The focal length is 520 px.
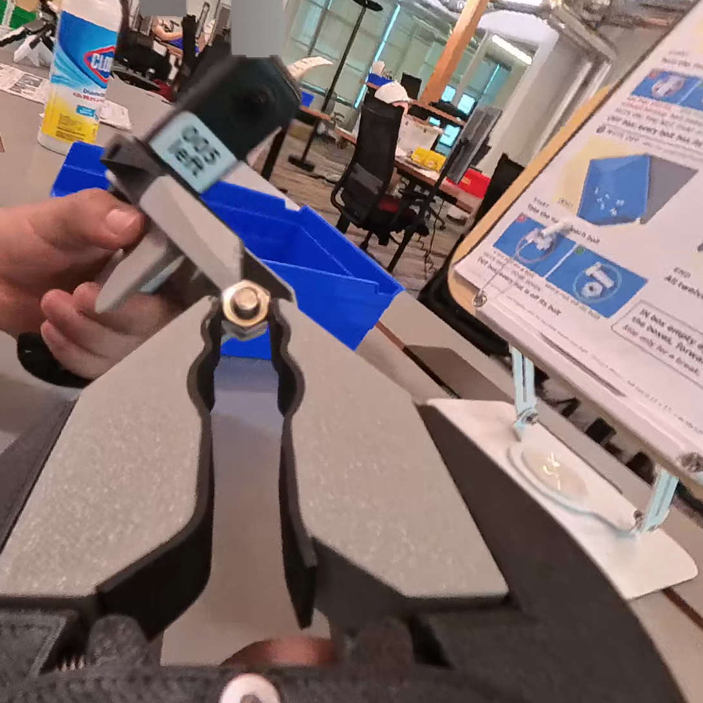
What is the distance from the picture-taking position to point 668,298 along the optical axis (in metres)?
0.414

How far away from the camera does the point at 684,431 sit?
0.378 meters

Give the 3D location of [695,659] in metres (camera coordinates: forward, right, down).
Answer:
(0.413, 0.225, 0.212)

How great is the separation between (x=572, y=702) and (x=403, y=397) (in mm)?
52

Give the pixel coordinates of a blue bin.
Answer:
(318, 263)

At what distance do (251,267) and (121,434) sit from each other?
134mm

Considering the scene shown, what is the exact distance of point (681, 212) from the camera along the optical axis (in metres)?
0.428

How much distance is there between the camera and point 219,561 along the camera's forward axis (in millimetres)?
274

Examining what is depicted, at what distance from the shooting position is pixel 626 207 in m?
0.453

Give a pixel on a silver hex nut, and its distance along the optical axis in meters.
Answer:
(245, 314), 0.132 meters

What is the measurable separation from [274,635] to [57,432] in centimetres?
21.8

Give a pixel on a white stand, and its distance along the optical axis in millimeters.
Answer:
(593,505), 527 millimeters

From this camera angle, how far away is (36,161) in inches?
25.94

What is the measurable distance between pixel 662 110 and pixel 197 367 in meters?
0.484

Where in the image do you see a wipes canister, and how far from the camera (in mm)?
(81, 69), 682 mm

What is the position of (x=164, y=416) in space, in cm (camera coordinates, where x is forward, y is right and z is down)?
(8.6, -3.4, 1.2)

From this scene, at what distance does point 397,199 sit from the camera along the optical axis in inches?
123.47

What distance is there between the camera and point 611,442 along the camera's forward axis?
2.848m
